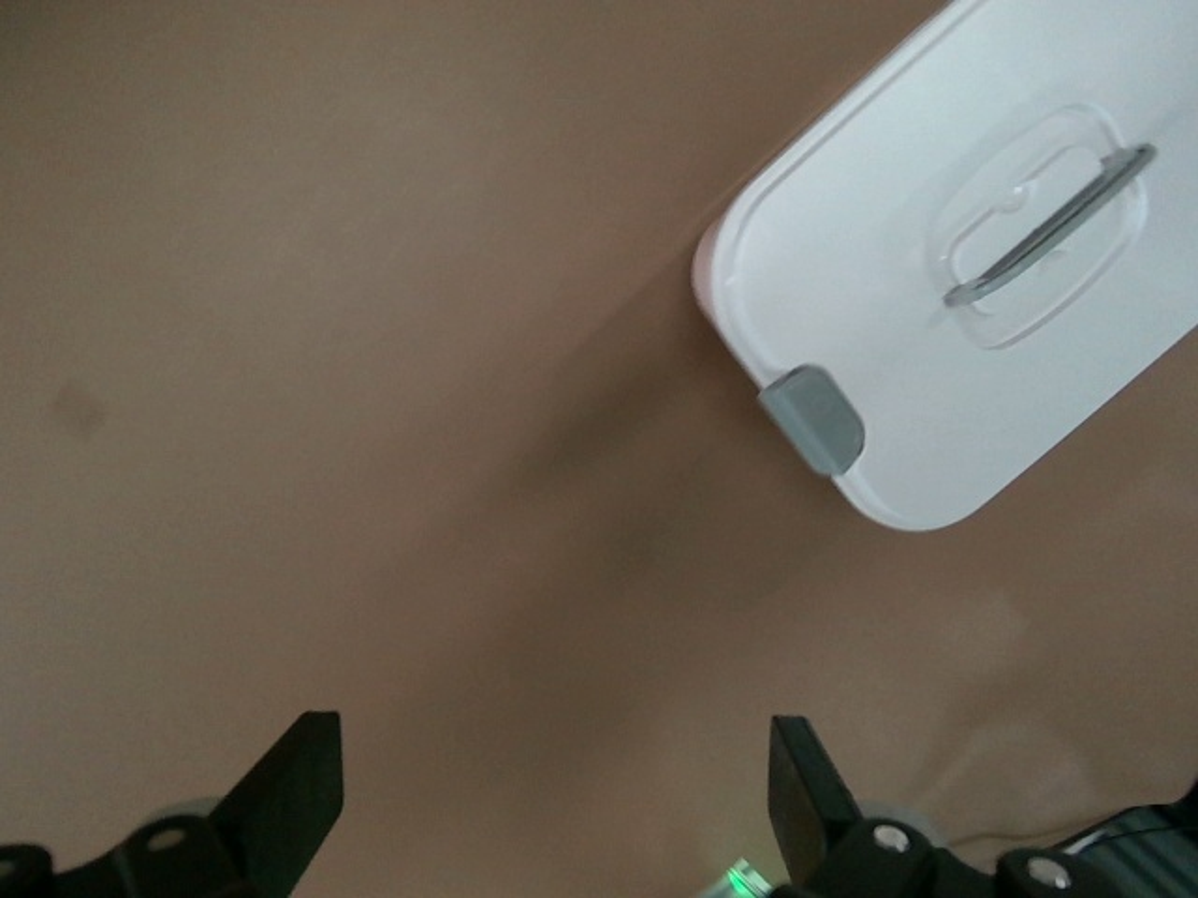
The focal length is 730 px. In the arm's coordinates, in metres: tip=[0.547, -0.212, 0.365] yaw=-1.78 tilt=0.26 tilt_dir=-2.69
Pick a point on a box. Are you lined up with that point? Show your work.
Box: at (976, 298)
Going straight down, the gripper lands at: (506, 400)
Gap right in the picture: about 0.252 m
Gap up in the picture: about 0.074 m
Picture right, in the arm's axes = (cos(yaw), sin(yaw)) = (cos(-1.78), sin(-1.78)) = (-0.208, -0.978)
Picture up, in the arm's axes = (-sin(yaw), cos(yaw)) = (0.978, -0.208)
Move = gap right * picture right + gap up * picture up = 0.252 * (-0.208, -0.978) + 0.074 * (0.978, -0.208) = (0.020, -0.262) m
Target = tip + move = (0.547, -0.212) + (0.020, -0.262) = (0.567, -0.474) m
Distance to move = sqrt(0.020^2 + (-0.262)^2) = 0.263 m
Lined up (within 0.02 m)? 0.263 >= 0.02, so no
